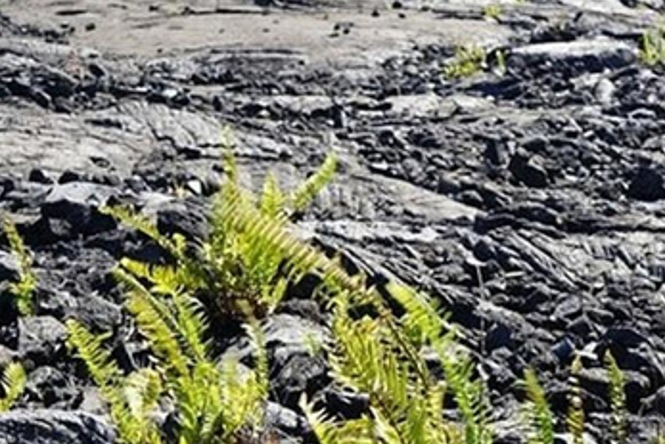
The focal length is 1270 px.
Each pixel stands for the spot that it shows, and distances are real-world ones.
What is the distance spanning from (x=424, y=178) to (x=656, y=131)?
7.92 feet

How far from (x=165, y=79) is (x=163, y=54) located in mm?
1659

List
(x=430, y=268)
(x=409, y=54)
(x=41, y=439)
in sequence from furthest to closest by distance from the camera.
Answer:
(x=409, y=54), (x=430, y=268), (x=41, y=439)

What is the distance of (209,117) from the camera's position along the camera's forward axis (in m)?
8.82

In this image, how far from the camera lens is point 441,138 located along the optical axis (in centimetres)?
849

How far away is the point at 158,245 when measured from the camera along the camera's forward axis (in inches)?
211

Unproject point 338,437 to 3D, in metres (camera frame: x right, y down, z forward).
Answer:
(0.01, 0.46, 2.71)

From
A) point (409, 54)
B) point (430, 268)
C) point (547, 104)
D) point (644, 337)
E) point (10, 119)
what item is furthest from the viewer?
point (409, 54)

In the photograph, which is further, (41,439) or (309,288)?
(309,288)

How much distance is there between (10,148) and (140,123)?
1169mm

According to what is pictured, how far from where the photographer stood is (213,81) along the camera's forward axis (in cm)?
1059

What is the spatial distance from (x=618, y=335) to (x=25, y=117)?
4.75 meters

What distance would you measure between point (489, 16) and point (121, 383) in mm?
12023

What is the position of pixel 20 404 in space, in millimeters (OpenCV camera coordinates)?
(-985, 576, 3948)

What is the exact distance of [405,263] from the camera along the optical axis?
541cm

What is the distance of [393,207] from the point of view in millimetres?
6757

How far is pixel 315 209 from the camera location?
6572 mm

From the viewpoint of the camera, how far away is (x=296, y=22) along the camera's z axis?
14453 millimetres

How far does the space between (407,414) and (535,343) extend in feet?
7.15

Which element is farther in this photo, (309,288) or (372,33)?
(372,33)

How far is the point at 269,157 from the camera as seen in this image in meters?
7.71

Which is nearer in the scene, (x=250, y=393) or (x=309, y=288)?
(x=250, y=393)

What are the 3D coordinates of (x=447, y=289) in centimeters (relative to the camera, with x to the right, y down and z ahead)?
(46, 27, 510)
